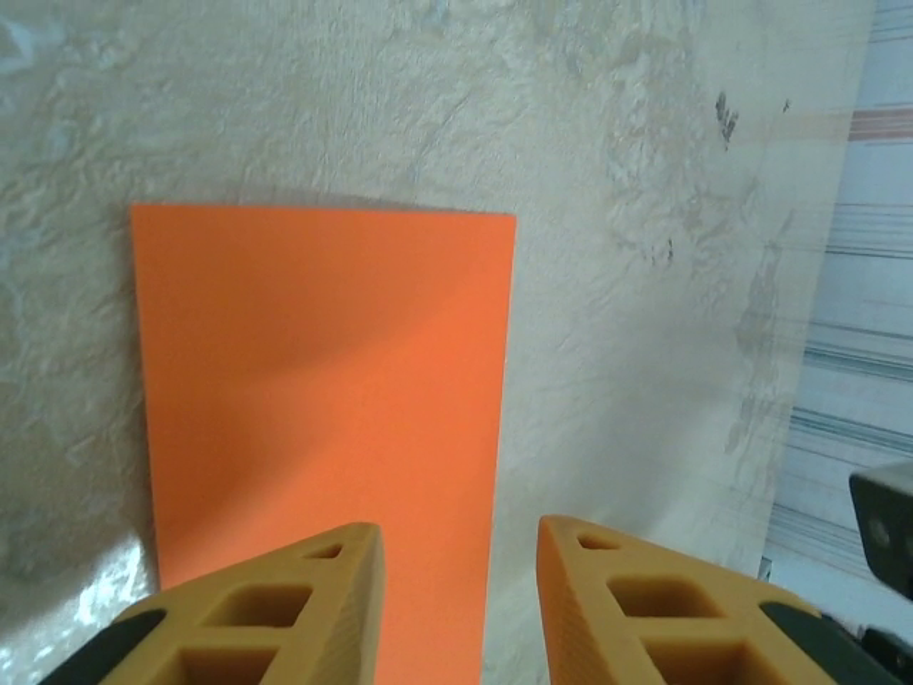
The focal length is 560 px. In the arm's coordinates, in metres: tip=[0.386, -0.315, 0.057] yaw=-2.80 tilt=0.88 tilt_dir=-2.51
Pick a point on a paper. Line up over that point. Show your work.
Paper: at (321, 386)
Going straight down, the gripper lands at: (319, 472)
Offset right in the picture ≈ 0.001 m
Offset up in the picture ≈ 0.019 m
Picture right, in the arm's axes = (cos(yaw), sin(yaw)) = (cos(-2.80), sin(-2.80)) = (-0.942, -0.335)
Picture up, in the arm's axes = (-sin(yaw), cos(yaw)) = (0.335, -0.942)
Move = offset right × picture right + offset up × picture up = 0.001 × (-0.942, -0.335) + 0.019 × (0.335, -0.942) = (0.005, -0.018) m
New position = tip + move = (0.386, -0.315) + (0.005, -0.018) = (0.391, -0.333) m
Distance to move = √(0.005² + (-0.018)²) = 0.019 m
Lined up to begin with (within 0.02 m)? 0.019 < 0.02, so yes
